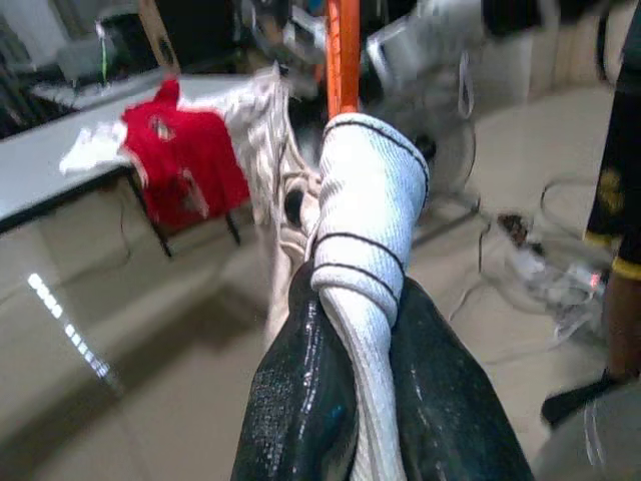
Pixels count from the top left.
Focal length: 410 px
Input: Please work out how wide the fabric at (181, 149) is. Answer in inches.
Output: 8.0 inches
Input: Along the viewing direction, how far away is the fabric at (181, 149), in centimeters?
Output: 81.4 centimeters
